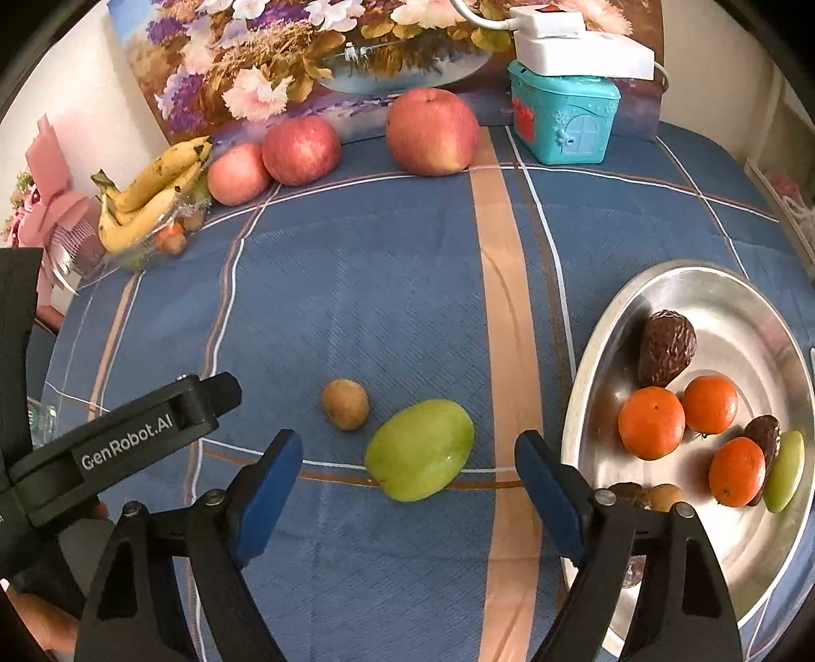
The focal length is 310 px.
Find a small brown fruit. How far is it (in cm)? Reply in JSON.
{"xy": [345, 404], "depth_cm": 14.9}
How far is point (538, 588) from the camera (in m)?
0.109
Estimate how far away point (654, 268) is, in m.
0.126
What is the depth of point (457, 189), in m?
0.209
